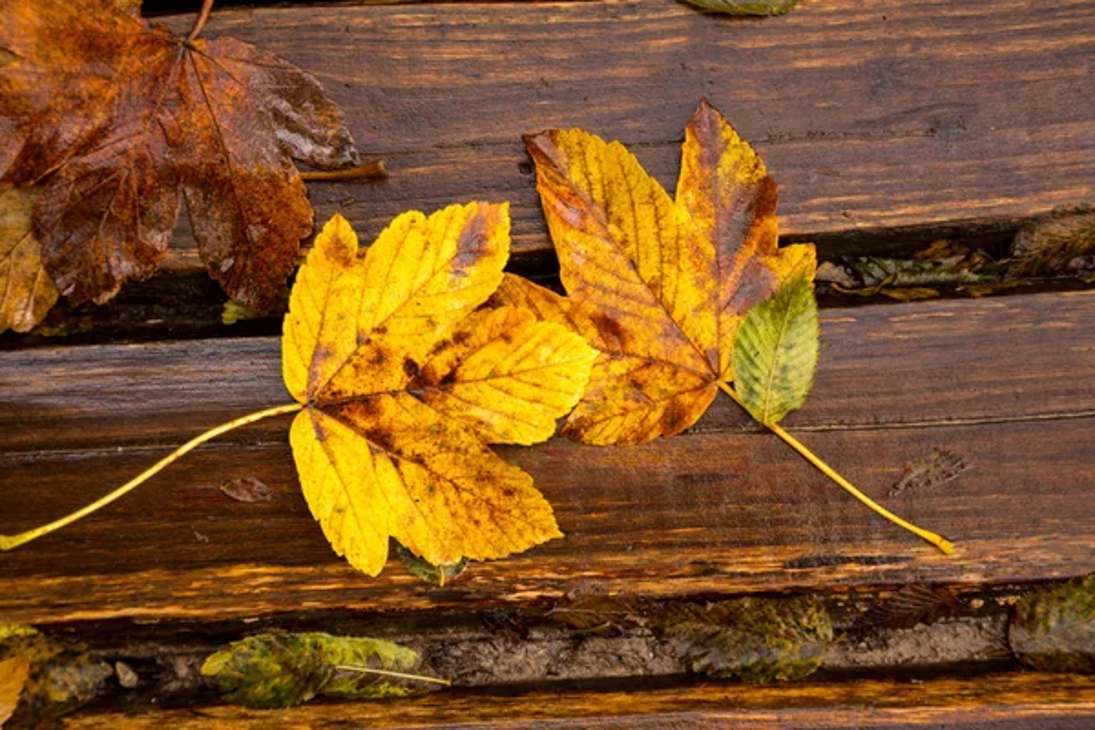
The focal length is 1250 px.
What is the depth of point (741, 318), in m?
0.42
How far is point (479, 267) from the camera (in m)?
0.41
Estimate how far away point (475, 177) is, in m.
0.44
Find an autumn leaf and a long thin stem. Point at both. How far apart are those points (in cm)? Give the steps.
Autumn leaf: pixel (677, 287), depth ≈ 41.9 cm
Long thin stem: pixel (847, 484), depth ≈ 44.4 cm
Offset in the image plane ≈ 9.3 cm
Depth offset = 44.4 - 41.9 = 2.5 cm
Straight-line distance = √(offset in the image plane² + depth offset²) = √(9.3² + 2.5²) = 9.6 cm
